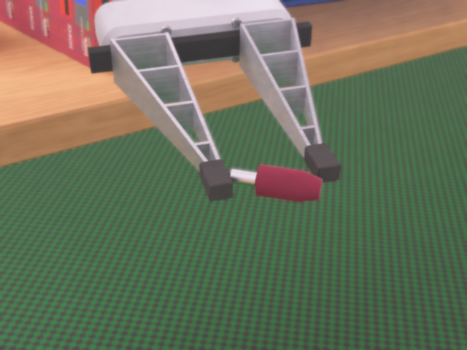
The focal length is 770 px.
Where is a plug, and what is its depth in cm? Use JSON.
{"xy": [280, 183], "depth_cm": 27.7}
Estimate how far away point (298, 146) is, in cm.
30.7
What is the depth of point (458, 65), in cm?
335.7
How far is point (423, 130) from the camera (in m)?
2.714
